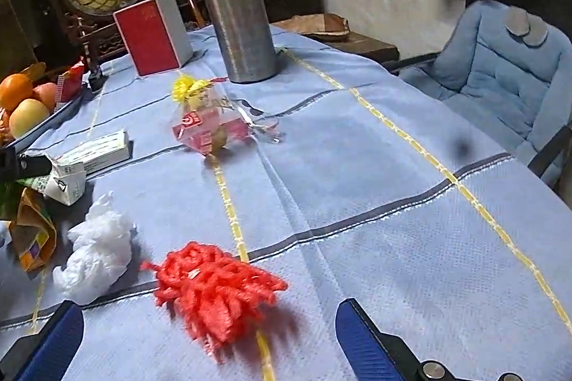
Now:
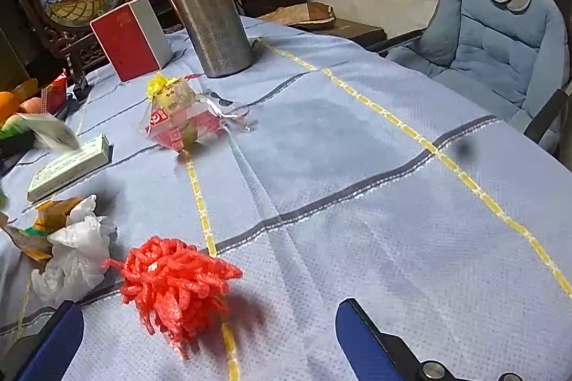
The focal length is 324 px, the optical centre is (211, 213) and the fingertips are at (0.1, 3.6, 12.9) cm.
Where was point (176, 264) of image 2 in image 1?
[226, 273]
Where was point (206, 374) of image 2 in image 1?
[240, 379]
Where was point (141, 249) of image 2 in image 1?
[180, 253]
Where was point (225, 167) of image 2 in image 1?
[253, 176]
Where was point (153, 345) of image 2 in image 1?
[185, 348]
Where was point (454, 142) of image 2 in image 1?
[473, 175]
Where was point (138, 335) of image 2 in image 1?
[169, 337]
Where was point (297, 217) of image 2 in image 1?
[328, 233]
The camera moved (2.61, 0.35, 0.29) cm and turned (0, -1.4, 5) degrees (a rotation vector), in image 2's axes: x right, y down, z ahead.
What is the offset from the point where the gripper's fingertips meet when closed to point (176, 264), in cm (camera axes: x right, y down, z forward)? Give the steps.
Match in image 1: (226, 273)
Lens distortion: small
With the camera's turn undone = (226, 273) rotated by (0, 1.4, -5) degrees = (239, 271)
Parallax in x = 239 - 176 = 63 px
Pixels from centre = 239 - 211 = 28 px
Depth = (focal length * move right - pixels from centre * move ahead) / parallax = (324 * 2.61 - 28 * 0.29) / 63 = (845.64 - 8.12) / 63 = 837.52 / 63 = 13.3 cm
Right of the camera = (x - centre x) * depth / focal length = (176 - 211) * 13.3 / 324 = -1.4 cm
Down from the camera = (y - centre y) * depth / focal length = (264 - 213) * 13.3 / 324 = 2.1 cm
Offset = (right, down, depth) - fingertips = (-1.4, 2.1, 13.3) - (0.1, 3.6, 12.9) = (-1.5, -1.5, 0.4) cm
Would closing now pinch that exact spot? maybe
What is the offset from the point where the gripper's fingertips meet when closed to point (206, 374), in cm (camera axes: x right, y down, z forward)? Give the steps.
Match in image 1: (240, 379)
Lens distortion: too large to triangulate
Depth by eye ≈ 13.3 cm
Right of the camera ≈ -0.2 cm
Down from the camera ≈ 7.2 cm
Offset = (right, down, depth) - fingertips = (-0.2, 7.2, 13.3) - (0.1, 3.6, 12.9) = (-0.3, 3.6, 0.4) cm
Would closing now pinch that exact spot? no
